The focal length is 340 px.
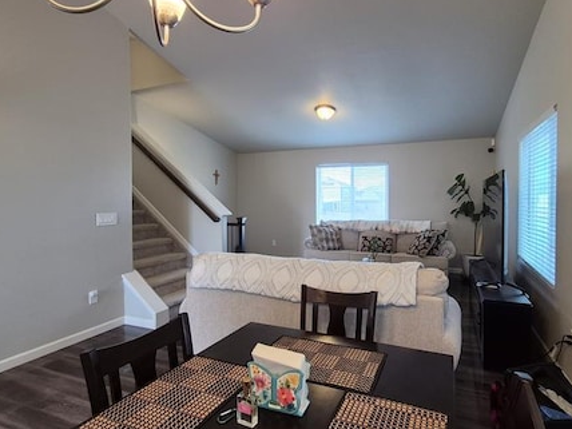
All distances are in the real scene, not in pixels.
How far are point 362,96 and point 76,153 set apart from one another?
3369 millimetres

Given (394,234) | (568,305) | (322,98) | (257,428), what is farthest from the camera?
(394,234)

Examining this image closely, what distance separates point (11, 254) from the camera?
2.83 m

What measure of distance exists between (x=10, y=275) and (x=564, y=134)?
415 cm

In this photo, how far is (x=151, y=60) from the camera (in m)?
4.86

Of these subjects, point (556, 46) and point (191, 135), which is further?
point (191, 135)

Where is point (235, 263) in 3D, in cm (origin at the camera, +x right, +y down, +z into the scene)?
(-33, 34, 240)

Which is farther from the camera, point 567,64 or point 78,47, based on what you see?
point 78,47

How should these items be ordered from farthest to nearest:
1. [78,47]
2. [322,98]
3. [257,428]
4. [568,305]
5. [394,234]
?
[394,234] > [322,98] > [78,47] > [568,305] > [257,428]

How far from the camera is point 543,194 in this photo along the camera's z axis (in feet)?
8.79

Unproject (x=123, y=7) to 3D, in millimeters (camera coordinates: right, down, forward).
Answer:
(-1544, -2007, 3412)

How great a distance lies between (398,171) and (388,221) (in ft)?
3.45

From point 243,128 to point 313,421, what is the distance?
225 inches

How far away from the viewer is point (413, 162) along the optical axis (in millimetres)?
6363

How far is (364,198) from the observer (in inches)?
268

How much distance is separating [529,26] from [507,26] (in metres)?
0.19

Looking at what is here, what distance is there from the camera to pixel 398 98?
4.49 metres

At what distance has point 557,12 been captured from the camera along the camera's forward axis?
2.26 metres

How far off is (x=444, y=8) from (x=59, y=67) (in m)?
3.34

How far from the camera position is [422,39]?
3.22m

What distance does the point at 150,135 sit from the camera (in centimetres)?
553

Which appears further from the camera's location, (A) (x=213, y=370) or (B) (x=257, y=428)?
(A) (x=213, y=370)

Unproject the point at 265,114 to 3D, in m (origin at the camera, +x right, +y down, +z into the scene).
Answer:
(-0.30, -1.60, 5.46)
